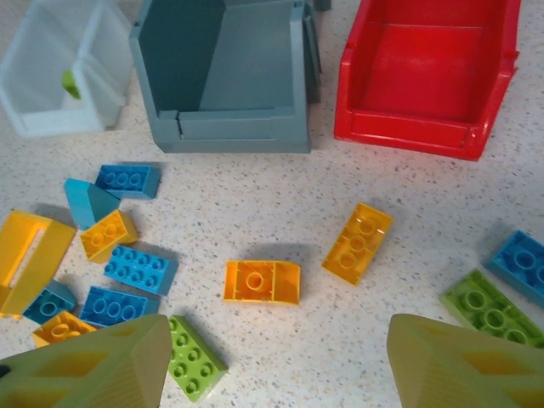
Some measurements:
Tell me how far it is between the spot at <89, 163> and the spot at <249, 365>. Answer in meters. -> The distance of the spot at <89, 163> from the spot at <249, 365> is about 0.301 meters.
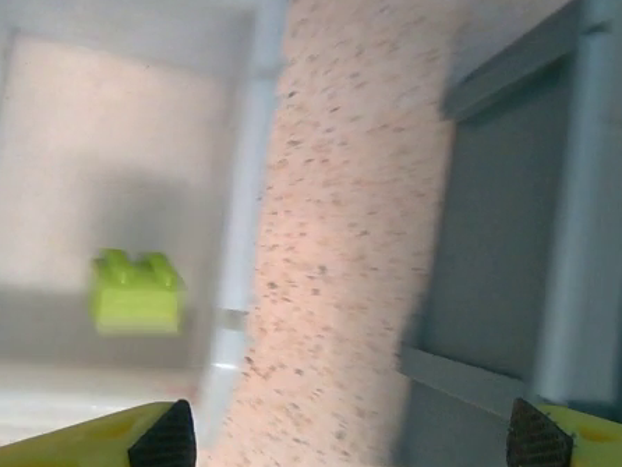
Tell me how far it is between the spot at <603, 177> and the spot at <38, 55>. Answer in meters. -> The distance of the spot at <603, 177> from the spot at <38, 55> is about 0.312 meters.
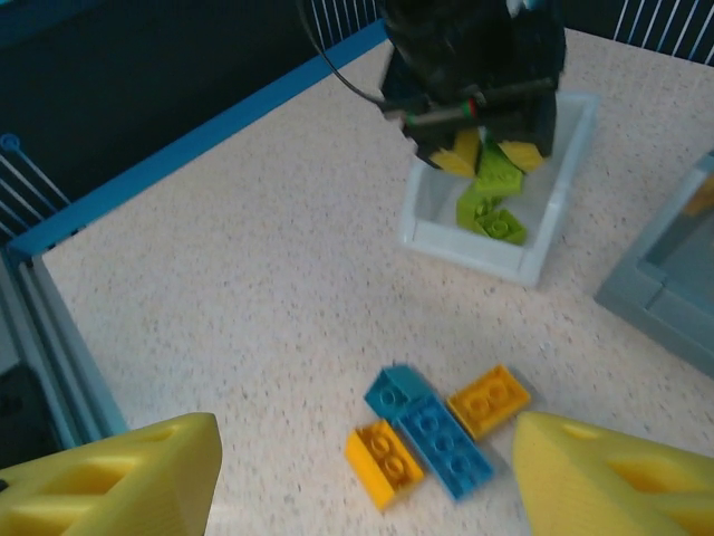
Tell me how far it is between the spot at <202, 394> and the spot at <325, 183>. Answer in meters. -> The distance of the spot at <202, 394> from the spot at <325, 183> is about 0.253 meters.
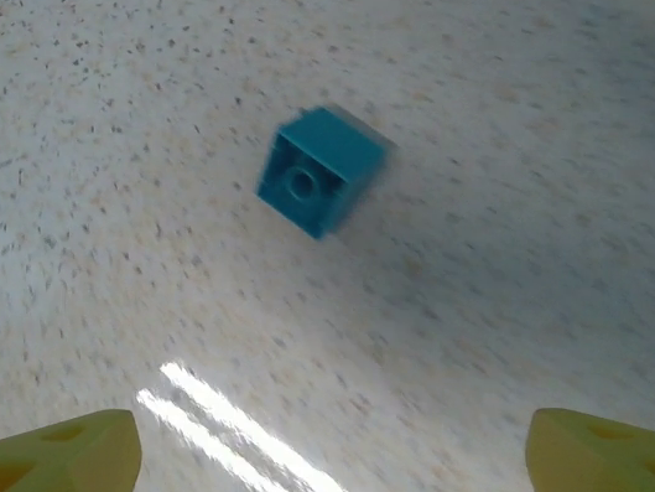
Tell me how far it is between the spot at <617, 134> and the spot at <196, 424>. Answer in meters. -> The distance of the spot at <617, 134> from the spot at <196, 424> is about 0.197 meters.
